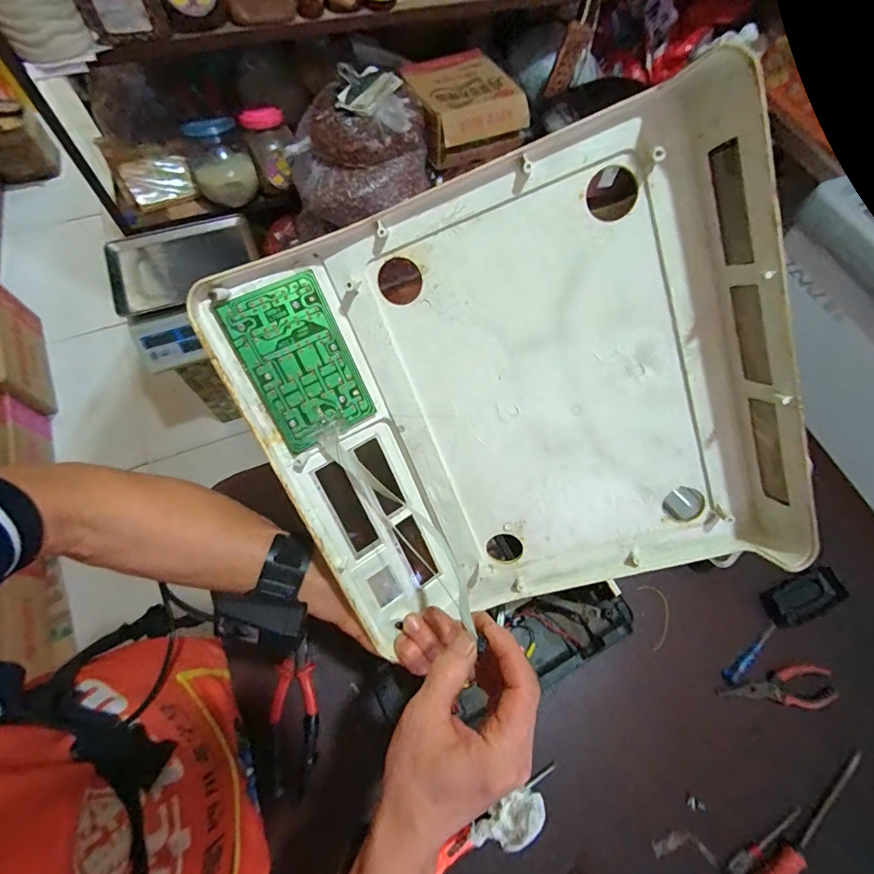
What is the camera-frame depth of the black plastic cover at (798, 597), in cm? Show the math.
Opposite edges: (766, 615), (839, 579)
Actual span parallel to the image plane ≈ 11.5 cm
Apparent span = sqrt((839 - 766)^2 + (615 - 579)^2) = 81 px
Focal length ≈ 450 px
Distance from the camera = focal length * actual span / apparent span = 450 * 11.5 / 81 = 63.9 cm
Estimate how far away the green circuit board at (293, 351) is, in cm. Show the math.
Opposite edges: (268, 285), (343, 430)
Actual span parallel to the image plane ≈ 11.6 cm
Apparent span = sqrt((343 - 268)^2 + (430 - 285)^2) = 163 px
Distance from the camera = focal length * actual span / apparent span = 450 * 11.6 / 163 = 32.0 cm
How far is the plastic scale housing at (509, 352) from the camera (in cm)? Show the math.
Opposite edges: (193, 329), (762, 72)
Actual span parallel to the image plane ≈ 45.6 cm
Apparent span = sqrt((762 - 193)^2 + (329 - 72)^2) = 624 px
Distance from the camera = focal length * actual span / apparent span = 450 * 45.6 / 624 = 32.9 cm
